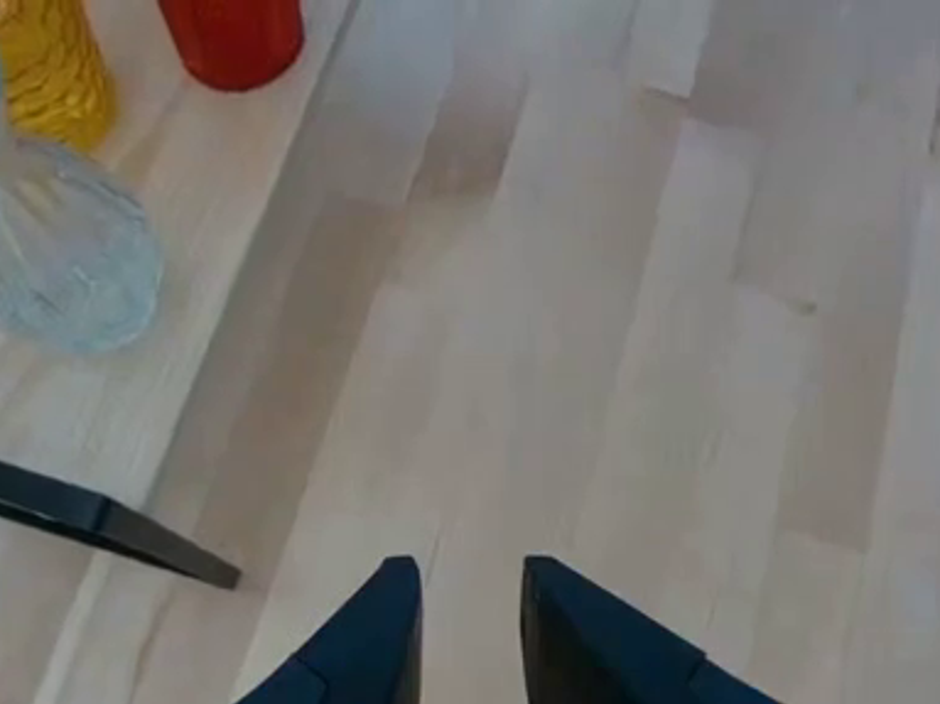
how much to nudge the hand left or right for the red vase
(Unit: inches) Reply in plain English. Something like 2.7 inches to the left.
How far should the end effector advance along its axis to be level with the red vase? (Unit: inches) Reply in plain English. Roughly 8.7 inches ahead of the tips.
In the hand cam, gripper up or down to aim squarely at the red vase? Reply in plain English. Needs to go up.
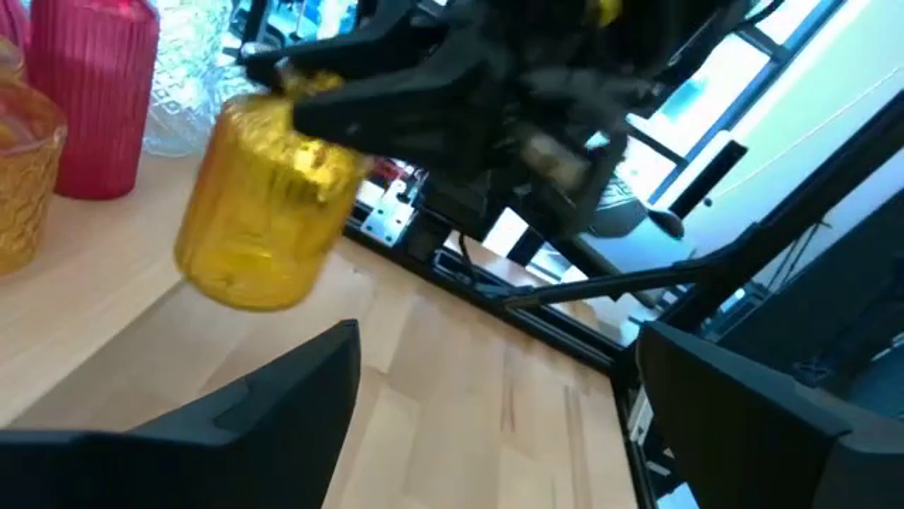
how much to nudge the hand left or right for the red vase seen at <92, 48>
(Unit: inches) Reply in plain English. Something like 7.5 inches to the left.
How far should the end effector advance along its axis to be level with the red vase seen at <92, 48>? (Unit: inches) Reply in plain English. Roughly 5.9 inches ahead of the tips.
In the hand cam, gripper up or down to aim squarely at the red vase seen at <92, 48>? Reply in plain English. Needs to go up.
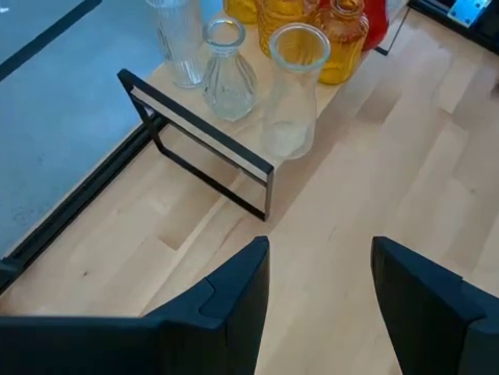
How far should the end effector advance along its axis to be level with the vase seen at <298, 42>? (Unit: inches) Reply in plain English. Roughly 9.3 inches ahead of the tips.
In the hand cam, gripper up or down to aim squarely at the vase seen at <298, 42>? Reply in plain English. Needs to go up.
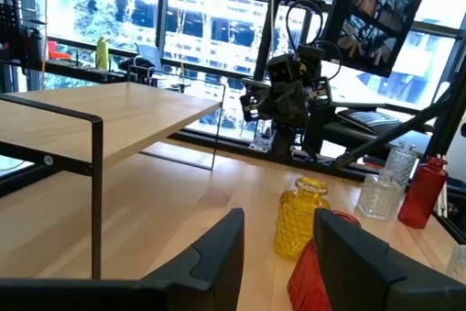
How far should the end effector advance along its axis to be level with the yellow vase? (Unit: inches) Reply in plain English. Roughly 9.4 inches ahead of the tips.
